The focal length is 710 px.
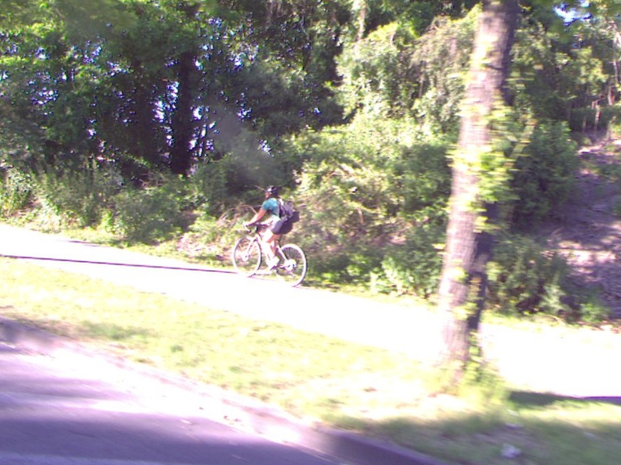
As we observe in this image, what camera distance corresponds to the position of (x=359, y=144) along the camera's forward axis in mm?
18147

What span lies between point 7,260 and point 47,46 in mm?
11593

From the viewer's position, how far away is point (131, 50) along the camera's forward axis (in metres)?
21.4

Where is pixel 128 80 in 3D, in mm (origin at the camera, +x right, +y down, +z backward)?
(-5598, -4584, -23047)

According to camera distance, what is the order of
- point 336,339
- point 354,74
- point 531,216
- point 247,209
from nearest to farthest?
point 336,339 → point 531,216 → point 247,209 → point 354,74

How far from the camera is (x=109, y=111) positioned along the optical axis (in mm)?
21941

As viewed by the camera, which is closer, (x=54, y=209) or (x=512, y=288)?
(x=512, y=288)

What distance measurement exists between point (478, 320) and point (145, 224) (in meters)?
12.3

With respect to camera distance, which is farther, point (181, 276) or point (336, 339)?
point (181, 276)

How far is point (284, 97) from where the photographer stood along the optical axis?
68.4 feet

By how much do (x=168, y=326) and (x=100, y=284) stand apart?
288cm

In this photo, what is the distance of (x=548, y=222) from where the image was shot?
14.6 metres

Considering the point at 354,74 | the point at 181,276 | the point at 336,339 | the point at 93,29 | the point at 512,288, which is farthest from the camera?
the point at 93,29

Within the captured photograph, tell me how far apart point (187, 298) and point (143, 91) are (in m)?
15.1

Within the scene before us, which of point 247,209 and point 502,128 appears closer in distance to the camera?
point 502,128

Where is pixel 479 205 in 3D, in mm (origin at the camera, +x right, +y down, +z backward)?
(1400, -216, -5750)

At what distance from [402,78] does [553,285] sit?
31.2 ft

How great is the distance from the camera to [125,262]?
13.5m

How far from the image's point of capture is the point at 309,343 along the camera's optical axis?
7977 millimetres

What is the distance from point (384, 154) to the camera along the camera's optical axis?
1746 cm

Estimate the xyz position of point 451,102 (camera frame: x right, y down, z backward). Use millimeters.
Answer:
(3559, -3155, -17493)

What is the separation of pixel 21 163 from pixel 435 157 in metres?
13.0

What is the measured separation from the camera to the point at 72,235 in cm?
1722
